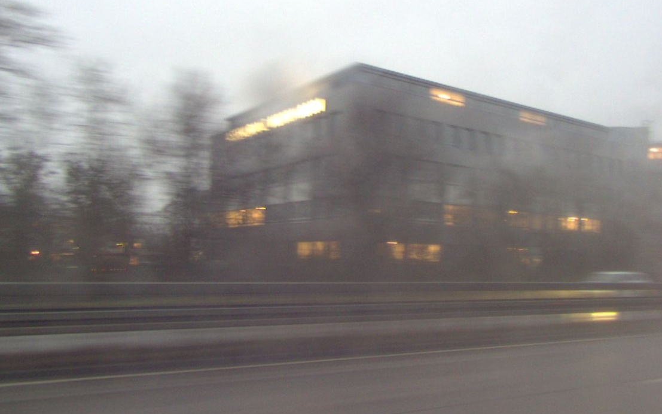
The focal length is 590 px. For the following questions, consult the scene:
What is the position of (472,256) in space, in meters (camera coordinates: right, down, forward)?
(9.56, 3.26, 40.42)

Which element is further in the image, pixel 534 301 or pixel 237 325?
pixel 534 301

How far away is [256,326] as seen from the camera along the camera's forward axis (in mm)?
10019

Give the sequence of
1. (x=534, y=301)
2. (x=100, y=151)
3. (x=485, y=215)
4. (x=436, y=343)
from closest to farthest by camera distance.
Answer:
1. (x=436, y=343)
2. (x=534, y=301)
3. (x=100, y=151)
4. (x=485, y=215)

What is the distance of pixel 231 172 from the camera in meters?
33.4

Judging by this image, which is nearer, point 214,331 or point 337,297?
point 214,331

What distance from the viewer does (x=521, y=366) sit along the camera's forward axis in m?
8.48

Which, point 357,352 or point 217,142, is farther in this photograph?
point 217,142

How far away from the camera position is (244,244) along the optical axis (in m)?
28.8

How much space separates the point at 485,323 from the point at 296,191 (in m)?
49.9

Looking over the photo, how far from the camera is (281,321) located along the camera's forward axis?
10150 mm

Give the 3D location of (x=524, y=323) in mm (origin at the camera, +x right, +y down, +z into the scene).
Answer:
(4322, 2525, 13281)

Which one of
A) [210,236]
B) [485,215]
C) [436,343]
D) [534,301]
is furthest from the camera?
[485,215]

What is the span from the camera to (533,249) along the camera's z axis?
175ft

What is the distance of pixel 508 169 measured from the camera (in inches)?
1702

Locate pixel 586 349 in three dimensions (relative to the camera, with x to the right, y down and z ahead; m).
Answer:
(4.14, 2.23, 9.66)

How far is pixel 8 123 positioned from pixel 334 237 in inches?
726

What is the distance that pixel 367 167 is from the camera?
33886 millimetres

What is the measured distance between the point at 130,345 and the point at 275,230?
67.7 feet

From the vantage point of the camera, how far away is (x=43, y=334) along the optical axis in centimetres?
827

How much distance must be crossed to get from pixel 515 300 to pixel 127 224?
724 inches

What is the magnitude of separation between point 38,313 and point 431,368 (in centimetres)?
564

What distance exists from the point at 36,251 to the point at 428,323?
17.9 meters
